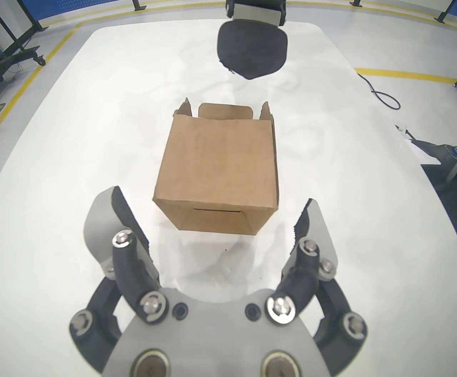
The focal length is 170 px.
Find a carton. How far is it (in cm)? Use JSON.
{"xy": [217, 165], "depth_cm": 11.7}
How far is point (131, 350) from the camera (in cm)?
4.8
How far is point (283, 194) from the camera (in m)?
0.196
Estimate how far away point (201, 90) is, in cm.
28.2
